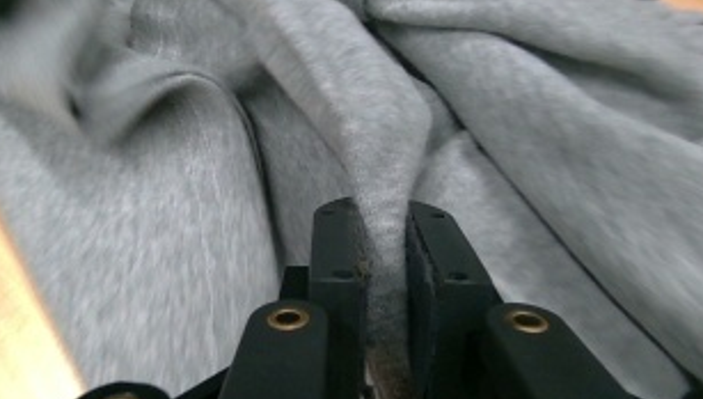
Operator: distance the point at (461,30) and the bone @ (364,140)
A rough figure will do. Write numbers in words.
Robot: Bone not visible.
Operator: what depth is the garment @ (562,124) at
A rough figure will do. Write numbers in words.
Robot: Five inches.
